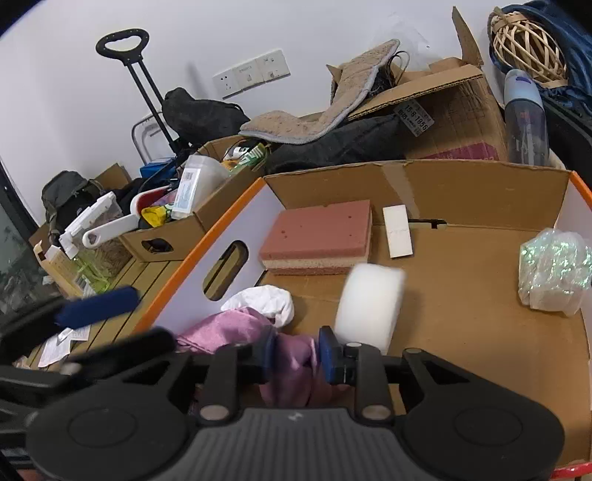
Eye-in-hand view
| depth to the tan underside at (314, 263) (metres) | 0.24 |
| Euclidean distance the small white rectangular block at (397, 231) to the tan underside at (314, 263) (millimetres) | 78 |
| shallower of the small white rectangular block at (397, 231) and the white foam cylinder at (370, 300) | white foam cylinder |
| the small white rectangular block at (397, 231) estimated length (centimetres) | 4 |
